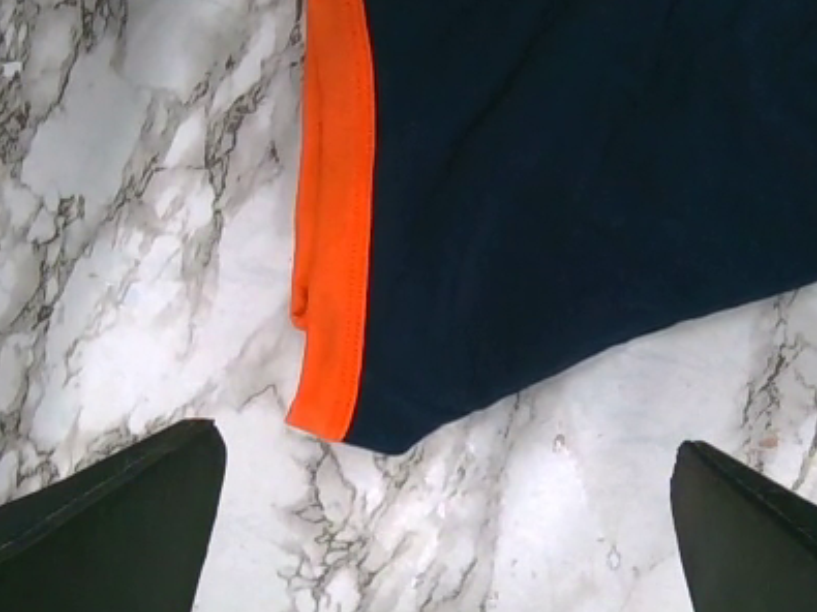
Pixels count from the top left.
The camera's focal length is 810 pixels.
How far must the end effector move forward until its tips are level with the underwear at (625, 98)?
14.5 centimeters
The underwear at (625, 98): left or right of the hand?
right
